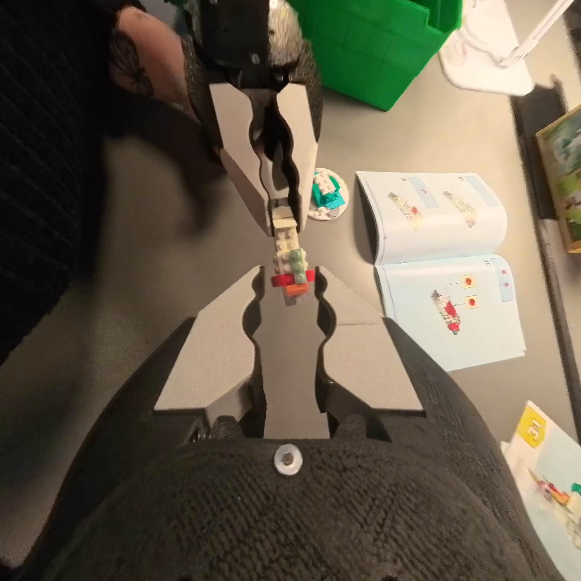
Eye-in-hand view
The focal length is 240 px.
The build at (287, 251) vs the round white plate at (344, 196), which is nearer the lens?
the build
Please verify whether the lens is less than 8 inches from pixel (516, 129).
nope
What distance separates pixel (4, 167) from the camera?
approx. 125 millimetres
